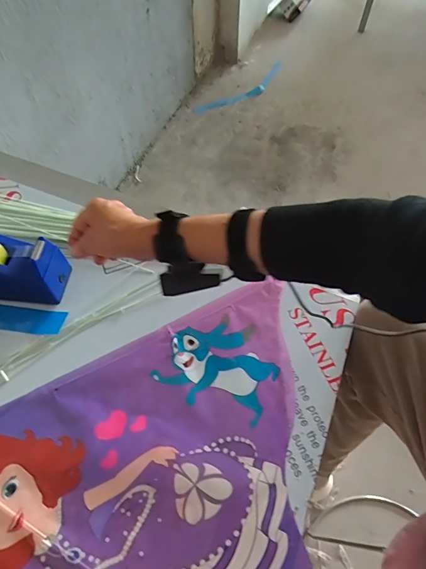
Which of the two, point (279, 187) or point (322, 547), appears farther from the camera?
point (279, 187)

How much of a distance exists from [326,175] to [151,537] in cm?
127.1

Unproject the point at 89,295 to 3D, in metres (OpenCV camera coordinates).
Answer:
(-0.191, 0.017, 0.593)

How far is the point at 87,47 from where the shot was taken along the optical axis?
990mm

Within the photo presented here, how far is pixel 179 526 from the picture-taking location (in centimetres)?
43.8

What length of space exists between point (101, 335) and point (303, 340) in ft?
0.974

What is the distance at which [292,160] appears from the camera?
4.756 ft

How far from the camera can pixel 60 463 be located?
470mm

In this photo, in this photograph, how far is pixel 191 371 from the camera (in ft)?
1.749

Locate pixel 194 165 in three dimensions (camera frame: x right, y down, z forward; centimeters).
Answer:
(-6.9, -44.0, 142.3)

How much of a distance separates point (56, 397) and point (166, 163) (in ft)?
3.589

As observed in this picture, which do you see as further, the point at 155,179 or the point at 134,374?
the point at 155,179

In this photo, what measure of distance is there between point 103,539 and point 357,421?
427mm

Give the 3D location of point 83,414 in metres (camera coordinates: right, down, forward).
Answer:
(-0.169, 0.169, 0.499)

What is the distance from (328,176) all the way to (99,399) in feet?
3.867

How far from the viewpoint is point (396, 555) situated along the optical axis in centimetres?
44.8

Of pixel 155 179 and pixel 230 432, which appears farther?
pixel 155 179

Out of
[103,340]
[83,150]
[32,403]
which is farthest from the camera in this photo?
[83,150]

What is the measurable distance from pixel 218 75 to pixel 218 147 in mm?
431

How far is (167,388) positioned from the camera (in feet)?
1.713

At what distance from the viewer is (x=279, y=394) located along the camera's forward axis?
518 mm

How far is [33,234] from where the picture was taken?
2.066ft

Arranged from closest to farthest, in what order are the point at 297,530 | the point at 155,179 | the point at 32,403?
the point at 297,530
the point at 32,403
the point at 155,179
